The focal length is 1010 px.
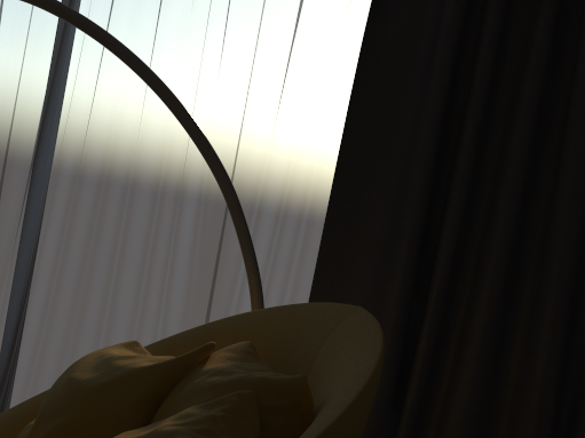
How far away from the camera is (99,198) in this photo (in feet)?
15.8

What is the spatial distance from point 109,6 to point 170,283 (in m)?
1.32

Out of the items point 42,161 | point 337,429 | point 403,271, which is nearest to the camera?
point 337,429

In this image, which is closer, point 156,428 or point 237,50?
point 156,428

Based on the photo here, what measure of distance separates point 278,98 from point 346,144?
0.66 meters

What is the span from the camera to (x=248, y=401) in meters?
2.33

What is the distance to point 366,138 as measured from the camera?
4.10 metres

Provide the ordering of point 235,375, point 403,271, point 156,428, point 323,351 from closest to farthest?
point 156,428, point 235,375, point 323,351, point 403,271

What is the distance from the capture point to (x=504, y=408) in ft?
13.0

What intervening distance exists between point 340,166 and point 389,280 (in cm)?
50

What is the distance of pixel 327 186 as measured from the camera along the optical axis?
449 cm

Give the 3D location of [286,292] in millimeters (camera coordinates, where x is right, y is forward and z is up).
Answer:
(-23, 4550, -329)

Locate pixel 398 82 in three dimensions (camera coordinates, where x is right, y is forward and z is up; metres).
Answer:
(0.43, 4.09, 0.55)

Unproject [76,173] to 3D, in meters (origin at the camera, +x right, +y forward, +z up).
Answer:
(-0.99, 4.89, 0.21)

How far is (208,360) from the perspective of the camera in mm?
2677

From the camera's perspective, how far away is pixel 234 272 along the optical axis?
463 centimetres

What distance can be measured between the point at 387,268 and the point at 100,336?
5.01 feet

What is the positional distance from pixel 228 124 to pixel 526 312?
1.61 m

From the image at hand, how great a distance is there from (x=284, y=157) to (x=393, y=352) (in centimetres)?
109

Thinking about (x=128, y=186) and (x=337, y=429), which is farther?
(x=128, y=186)

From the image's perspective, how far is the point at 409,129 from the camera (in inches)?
160

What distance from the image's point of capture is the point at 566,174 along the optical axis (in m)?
3.80

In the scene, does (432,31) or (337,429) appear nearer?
(337,429)
